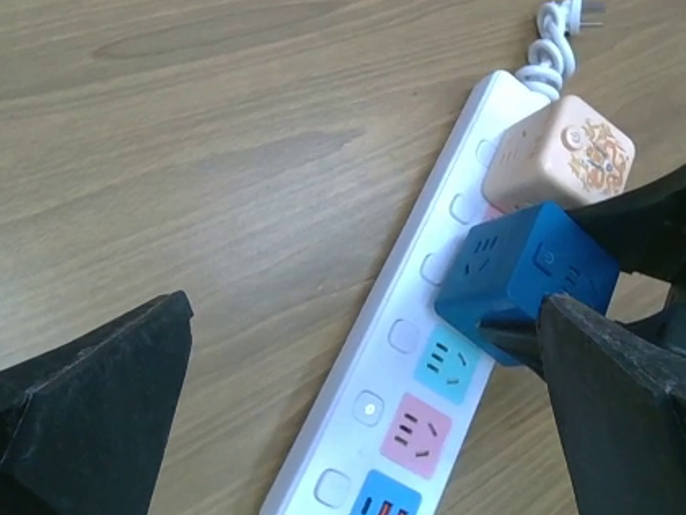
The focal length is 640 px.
**Question:** If the beige plug were slid sideways to the nearer side edge of the photo, which edge would it reach, right or left?
**Answer:** Right

**Question:** Looking through the wrist camera, on which side of the gripper would you find the beige plug: left or right?
**Answer:** Right

**Question:** With y pointing up, when moving the mouse from the beige plug to the power strip, is the vertical offset negative or positive?
**Answer:** Negative

